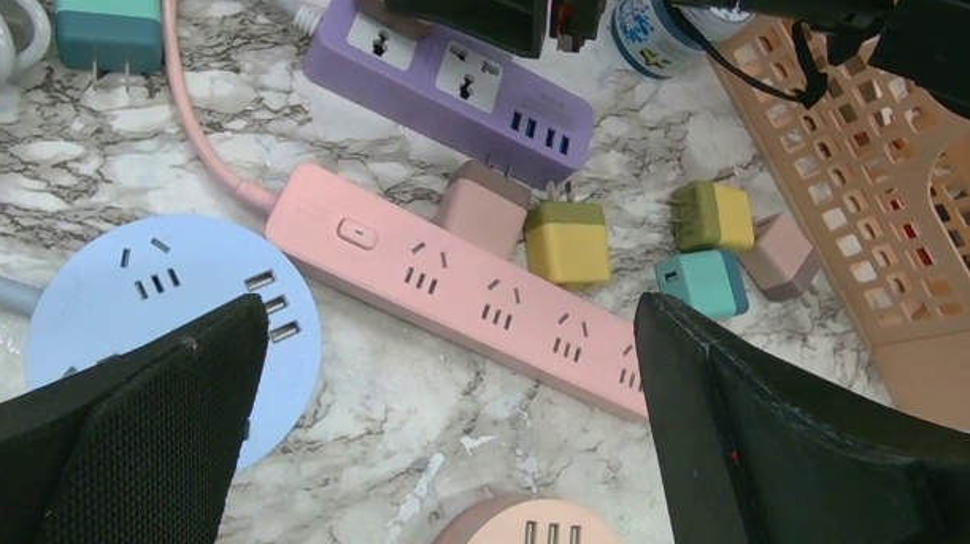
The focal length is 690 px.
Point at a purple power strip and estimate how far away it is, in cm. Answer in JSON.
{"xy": [442, 83], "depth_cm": 35.7}
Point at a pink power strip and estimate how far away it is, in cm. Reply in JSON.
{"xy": [362, 246], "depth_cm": 30.9}
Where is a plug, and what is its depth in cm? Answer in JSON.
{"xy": [485, 205], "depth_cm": 35.3}
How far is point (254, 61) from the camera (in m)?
0.349
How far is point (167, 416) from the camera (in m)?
0.100
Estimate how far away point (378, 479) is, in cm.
31.5
